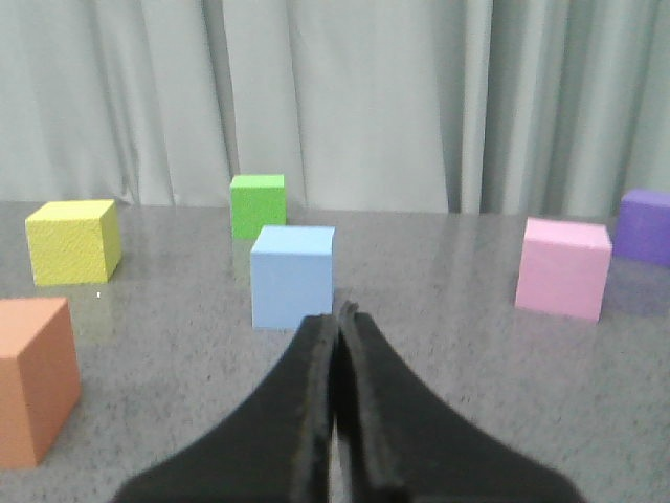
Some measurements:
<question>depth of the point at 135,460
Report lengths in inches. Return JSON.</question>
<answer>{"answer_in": 10.3}</answer>
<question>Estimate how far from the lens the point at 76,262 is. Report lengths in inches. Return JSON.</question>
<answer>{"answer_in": 18.1}</answer>
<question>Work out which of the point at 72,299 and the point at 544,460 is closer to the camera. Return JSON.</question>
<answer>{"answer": "point at 544,460"}</answer>
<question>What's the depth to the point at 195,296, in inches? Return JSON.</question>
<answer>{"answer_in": 17.6}</answer>
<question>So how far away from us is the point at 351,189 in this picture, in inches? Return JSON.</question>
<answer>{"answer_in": 28.1}</answer>
